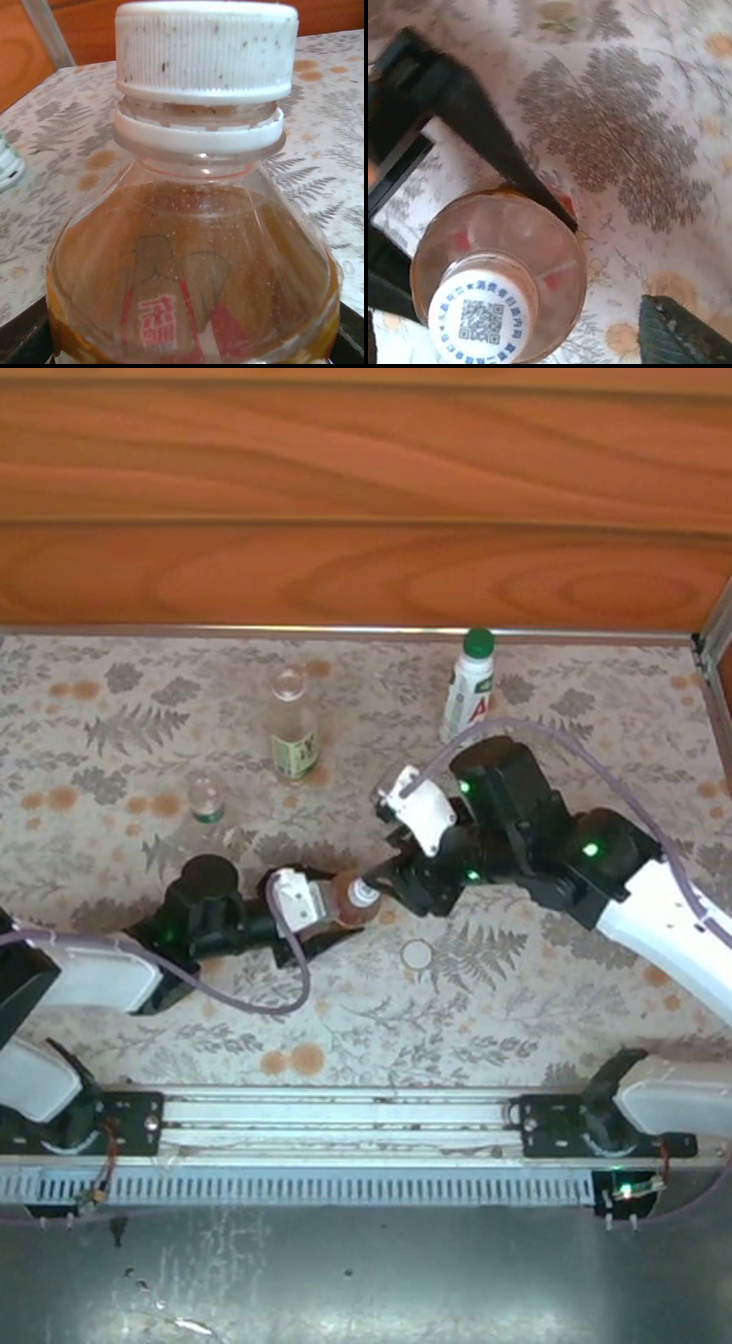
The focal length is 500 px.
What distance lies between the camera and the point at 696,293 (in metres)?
0.325

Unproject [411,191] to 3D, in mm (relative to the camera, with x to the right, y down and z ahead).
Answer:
(-98, 7, 347)

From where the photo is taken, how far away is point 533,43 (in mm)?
382

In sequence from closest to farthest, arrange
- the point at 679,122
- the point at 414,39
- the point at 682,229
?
1. the point at 414,39
2. the point at 682,229
3. the point at 679,122

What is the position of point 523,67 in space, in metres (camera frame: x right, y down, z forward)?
(-0.020, -0.086, 0.376)

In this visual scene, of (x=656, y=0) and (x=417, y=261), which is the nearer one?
(x=417, y=261)

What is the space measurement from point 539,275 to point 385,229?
0.193 metres

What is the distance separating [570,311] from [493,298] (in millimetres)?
52

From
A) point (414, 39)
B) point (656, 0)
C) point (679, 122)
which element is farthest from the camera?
point (656, 0)

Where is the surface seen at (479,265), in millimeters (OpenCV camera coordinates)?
(-20, 23, 140)

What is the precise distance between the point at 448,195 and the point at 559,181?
0.077 meters

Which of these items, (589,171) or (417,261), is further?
(589,171)

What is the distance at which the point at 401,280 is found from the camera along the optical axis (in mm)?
195

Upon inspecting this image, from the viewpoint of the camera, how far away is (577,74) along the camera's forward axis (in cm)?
37.3

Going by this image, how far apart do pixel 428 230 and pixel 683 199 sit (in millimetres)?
206

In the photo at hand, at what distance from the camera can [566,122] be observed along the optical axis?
362 millimetres

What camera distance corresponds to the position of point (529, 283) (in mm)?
149

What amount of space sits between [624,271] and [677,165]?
8.1 cm

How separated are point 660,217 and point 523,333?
21.5 centimetres

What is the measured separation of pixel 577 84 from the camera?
37.1 cm

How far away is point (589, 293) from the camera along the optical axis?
12.82 inches

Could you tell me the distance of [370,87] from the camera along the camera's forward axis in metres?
0.124

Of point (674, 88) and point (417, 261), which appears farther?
point (674, 88)
